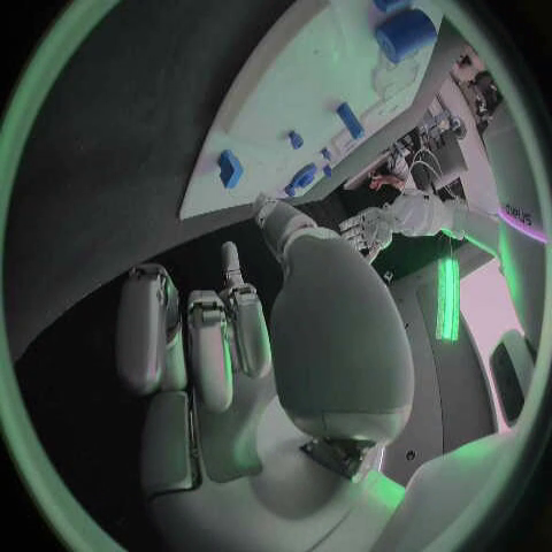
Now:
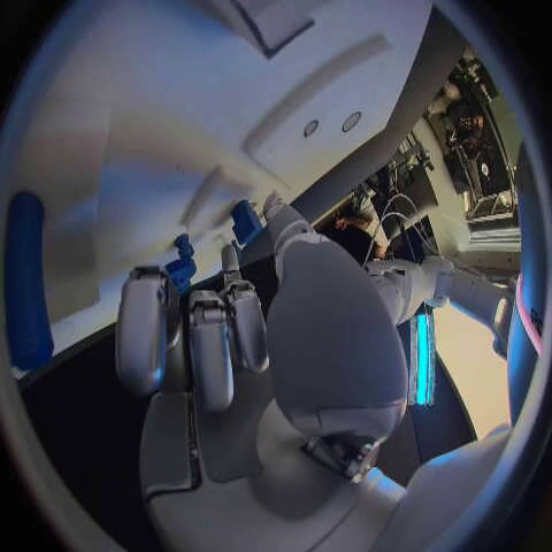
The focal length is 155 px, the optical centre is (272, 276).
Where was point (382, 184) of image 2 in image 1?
[415, 145]
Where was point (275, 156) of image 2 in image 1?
[368, 121]
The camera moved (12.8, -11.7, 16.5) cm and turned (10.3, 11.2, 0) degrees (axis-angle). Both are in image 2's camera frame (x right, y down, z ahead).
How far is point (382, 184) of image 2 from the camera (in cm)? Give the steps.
Same point in image 1: (415, 145)
Lens distortion: too large to triangulate
Depth by eye: about 60.4 cm
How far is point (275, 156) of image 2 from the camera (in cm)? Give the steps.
Same point in image 1: (368, 121)
Lens distortion: too large to triangulate
Depth by eye: about 9.9 cm
